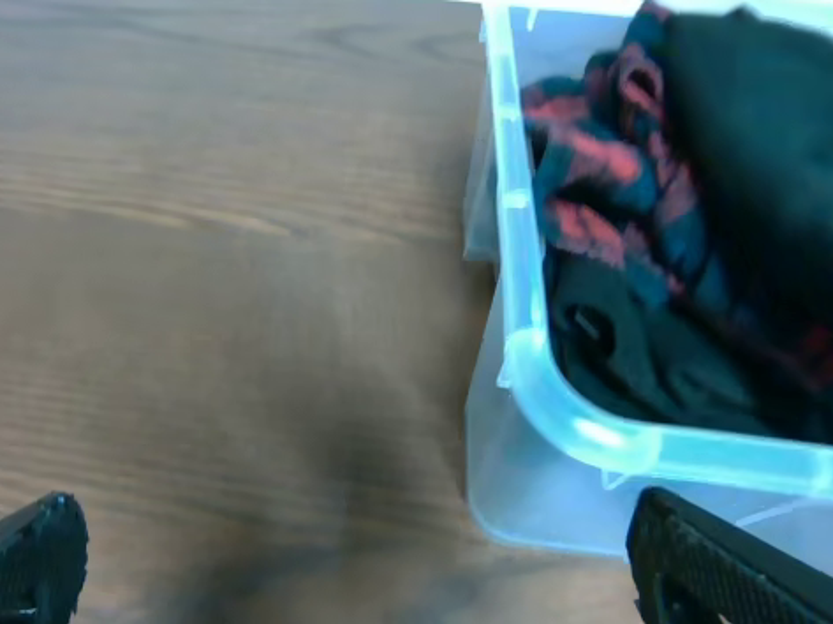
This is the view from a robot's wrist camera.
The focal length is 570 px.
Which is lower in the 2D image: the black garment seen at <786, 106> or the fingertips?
In the 2D image, the fingertips appear lower than the black garment seen at <786, 106>.

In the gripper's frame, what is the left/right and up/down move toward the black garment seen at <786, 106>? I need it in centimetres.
Move 15.5 cm to the right and 5.1 cm up.

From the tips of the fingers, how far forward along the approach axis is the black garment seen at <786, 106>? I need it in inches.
I'd say 5.5 in.

